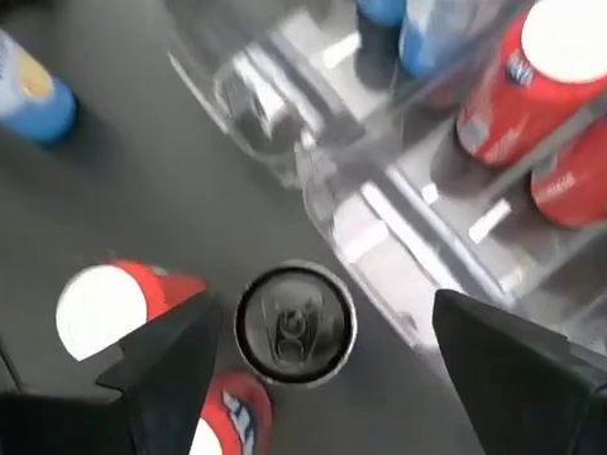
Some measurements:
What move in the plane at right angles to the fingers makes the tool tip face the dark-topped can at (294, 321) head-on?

0.8 centimetres left, then 5.0 centimetres down

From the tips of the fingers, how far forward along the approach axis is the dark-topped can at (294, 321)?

6.6 centimetres

